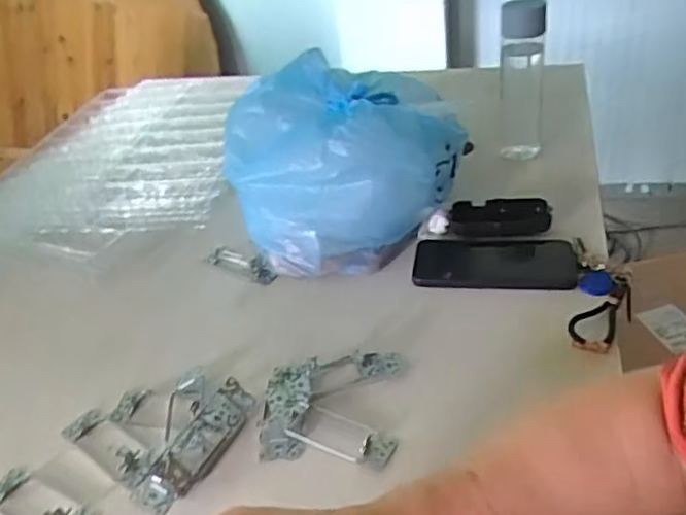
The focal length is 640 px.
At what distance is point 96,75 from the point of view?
2.06m

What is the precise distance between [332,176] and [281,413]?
252mm

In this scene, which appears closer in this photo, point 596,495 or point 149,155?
point 596,495

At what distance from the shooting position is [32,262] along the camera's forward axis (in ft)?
2.58

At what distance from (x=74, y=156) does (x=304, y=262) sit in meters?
0.46

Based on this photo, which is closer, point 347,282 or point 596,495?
point 596,495

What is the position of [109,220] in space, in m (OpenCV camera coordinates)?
(-0.288, -0.045, 0.790)

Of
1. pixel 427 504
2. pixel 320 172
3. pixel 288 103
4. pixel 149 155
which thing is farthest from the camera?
pixel 149 155

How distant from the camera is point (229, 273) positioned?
0.72m

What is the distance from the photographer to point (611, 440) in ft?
1.31

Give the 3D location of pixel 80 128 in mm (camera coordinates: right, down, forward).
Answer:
(-421, -207, 1026)

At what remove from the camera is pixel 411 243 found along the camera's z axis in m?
0.73

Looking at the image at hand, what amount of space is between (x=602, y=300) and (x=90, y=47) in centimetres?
190.2

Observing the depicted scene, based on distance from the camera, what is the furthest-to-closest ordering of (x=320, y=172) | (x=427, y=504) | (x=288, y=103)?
(x=288, y=103) > (x=320, y=172) > (x=427, y=504)

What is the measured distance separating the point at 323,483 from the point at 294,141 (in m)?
0.37

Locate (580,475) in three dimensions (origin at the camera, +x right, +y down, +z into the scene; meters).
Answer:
(0.141, 0.130, 0.380)

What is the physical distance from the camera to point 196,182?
2.753ft

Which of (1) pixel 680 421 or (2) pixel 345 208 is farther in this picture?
(2) pixel 345 208

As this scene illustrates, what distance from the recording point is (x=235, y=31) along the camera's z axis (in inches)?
85.51

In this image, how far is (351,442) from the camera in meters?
0.51

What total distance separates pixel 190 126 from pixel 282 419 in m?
0.58

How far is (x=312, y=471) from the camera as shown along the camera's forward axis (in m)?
0.50

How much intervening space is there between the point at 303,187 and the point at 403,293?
0.15 metres
